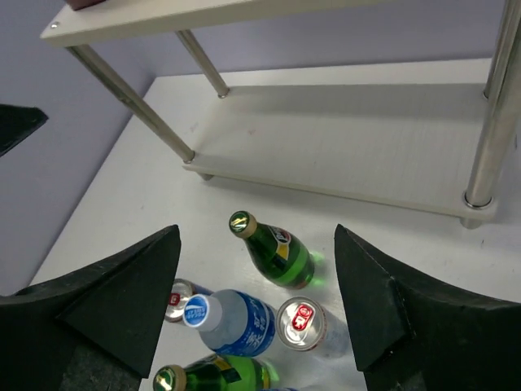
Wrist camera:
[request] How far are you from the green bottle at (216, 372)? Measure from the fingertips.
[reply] approximately 25.8 centimetres
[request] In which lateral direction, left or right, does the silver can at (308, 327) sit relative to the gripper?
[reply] right
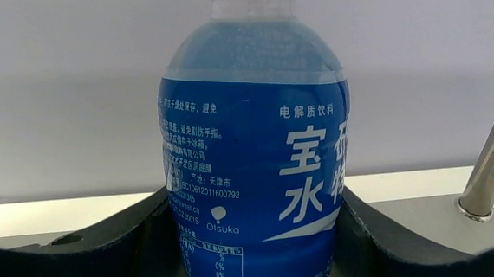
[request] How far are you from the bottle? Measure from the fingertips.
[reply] approximately 7.4 centimetres
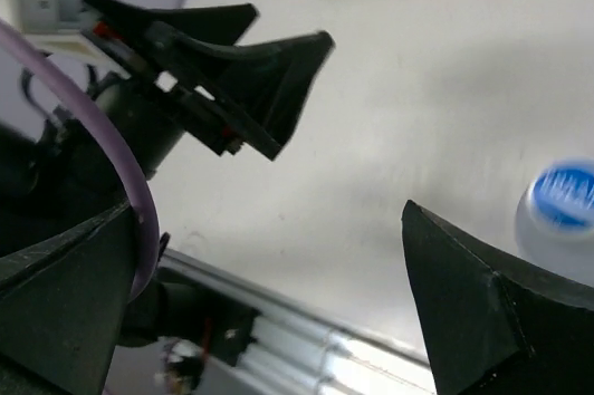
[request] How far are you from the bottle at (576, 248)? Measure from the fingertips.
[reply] approximately 12.5 centimetres
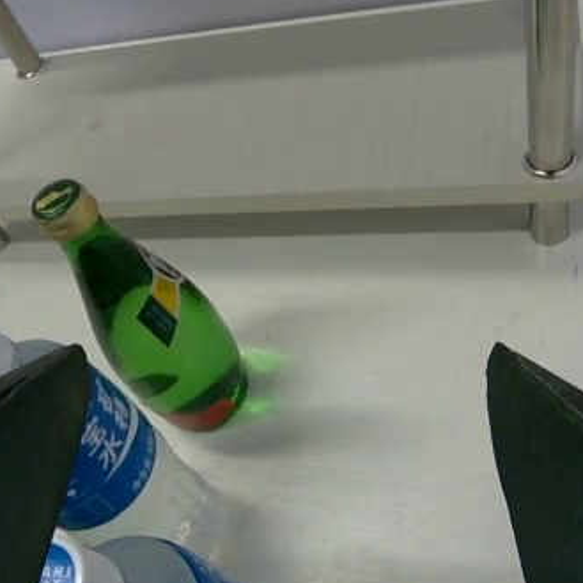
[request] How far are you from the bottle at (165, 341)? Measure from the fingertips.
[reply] approximately 23.2 centimetres
